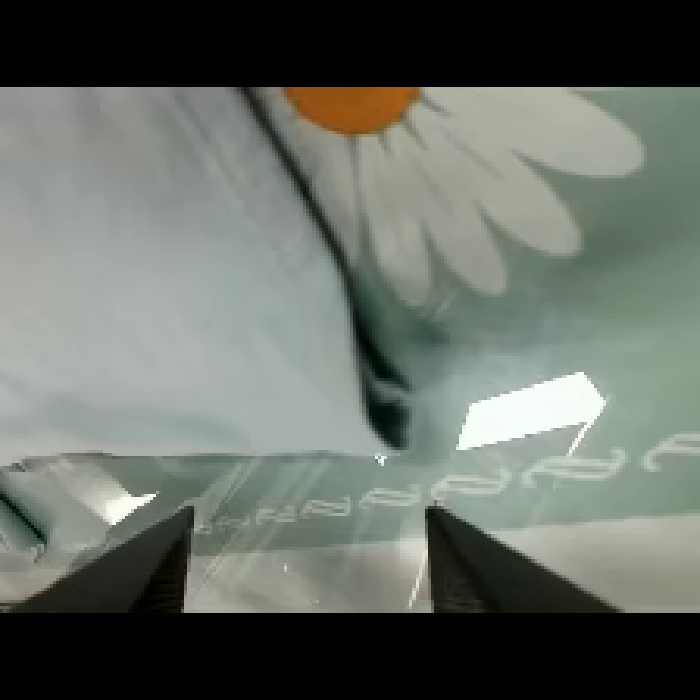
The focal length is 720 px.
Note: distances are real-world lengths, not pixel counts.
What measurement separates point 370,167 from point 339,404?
0.082m

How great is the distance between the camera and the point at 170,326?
239mm

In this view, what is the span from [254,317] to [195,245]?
2.7 cm

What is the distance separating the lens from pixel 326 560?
29.8 cm

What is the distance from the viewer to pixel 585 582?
0.707 ft

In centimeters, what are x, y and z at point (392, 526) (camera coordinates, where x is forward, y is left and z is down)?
(25.2, -3.1, 4.8)

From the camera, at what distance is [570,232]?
0.460 ft

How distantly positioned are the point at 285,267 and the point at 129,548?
0.082m

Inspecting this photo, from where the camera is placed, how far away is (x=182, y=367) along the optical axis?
252mm

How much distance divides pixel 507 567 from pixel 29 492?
0.371 metres

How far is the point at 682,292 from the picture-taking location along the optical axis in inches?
5.34

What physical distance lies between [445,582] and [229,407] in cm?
10.7

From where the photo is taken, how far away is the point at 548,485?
0.194 metres

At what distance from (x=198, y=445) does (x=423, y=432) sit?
0.367 ft

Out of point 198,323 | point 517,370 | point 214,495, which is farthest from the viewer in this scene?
point 214,495

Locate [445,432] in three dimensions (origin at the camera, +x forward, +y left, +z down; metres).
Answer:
(0.202, -0.040, 0.012)

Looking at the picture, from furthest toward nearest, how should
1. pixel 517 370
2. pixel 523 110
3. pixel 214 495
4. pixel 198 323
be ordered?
1. pixel 214 495
2. pixel 198 323
3. pixel 517 370
4. pixel 523 110

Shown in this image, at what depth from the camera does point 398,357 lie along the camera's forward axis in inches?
7.53

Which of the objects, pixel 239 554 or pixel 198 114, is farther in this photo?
pixel 239 554

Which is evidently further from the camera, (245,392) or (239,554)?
(239,554)

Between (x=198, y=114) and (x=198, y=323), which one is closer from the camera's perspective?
(x=198, y=114)

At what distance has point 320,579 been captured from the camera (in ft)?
1.033

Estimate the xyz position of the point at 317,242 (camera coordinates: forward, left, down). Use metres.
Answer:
(0.179, -0.003, -0.037)
